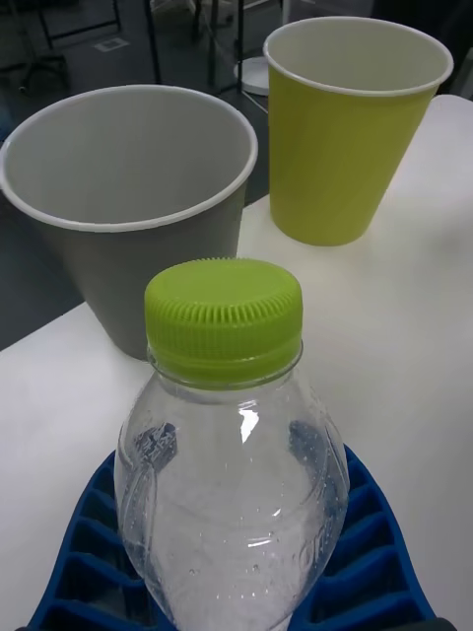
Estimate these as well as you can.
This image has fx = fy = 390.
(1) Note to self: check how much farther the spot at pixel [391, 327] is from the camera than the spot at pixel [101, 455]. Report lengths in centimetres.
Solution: 10.0
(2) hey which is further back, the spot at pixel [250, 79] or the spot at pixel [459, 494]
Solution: spot at pixel [250, 79]
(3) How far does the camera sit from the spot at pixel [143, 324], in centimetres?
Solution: 38.4
